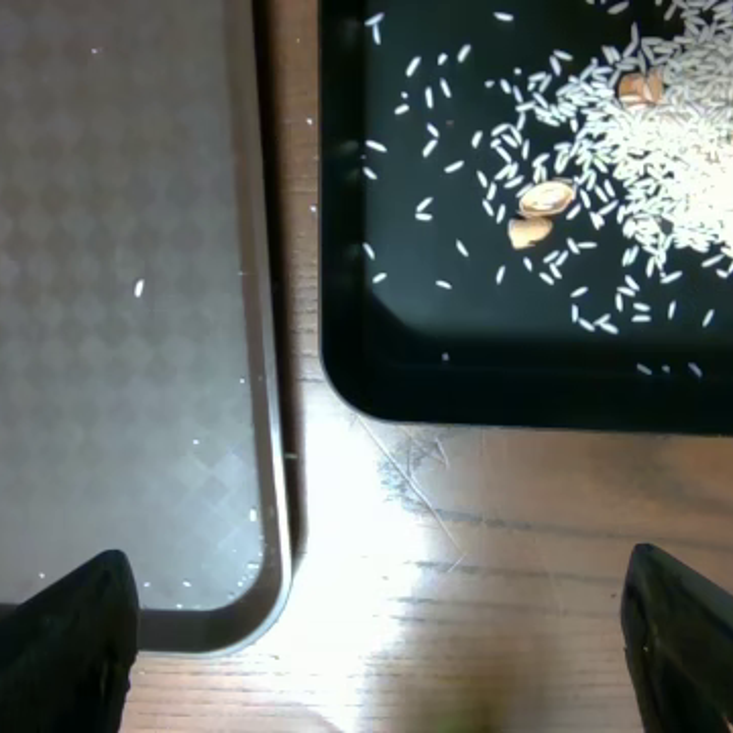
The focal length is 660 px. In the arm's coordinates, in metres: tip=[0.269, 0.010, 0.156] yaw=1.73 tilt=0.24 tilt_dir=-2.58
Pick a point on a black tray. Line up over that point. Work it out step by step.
Black tray: at (465, 355)
Where the gripper would land: (409, 364)
Offset right in the picture ≈ 0.021 m
Offset up in the picture ≈ 0.004 m
Picture right, in the arm's axes = (cos(yaw), sin(yaw)) = (cos(1.73), sin(1.73)) = (-0.159, 0.987)
Picture up, in the arm's axes = (-sin(yaw), cos(yaw)) = (-0.987, -0.159)
Move = offset right · picture right + offset up · picture up = 0.021 · (-0.159, 0.987) + 0.004 · (-0.987, -0.159) = (-0.007, 0.020) m
Goal = tip + move = (0.269, 0.010) + (-0.007, 0.020) = (0.262, 0.030) m
Length of the move = √((-0.007)² + 0.020²) = 0.021 m
Lined up before moving (within 0.02 m)? 0.021 ≥ 0.02, so no
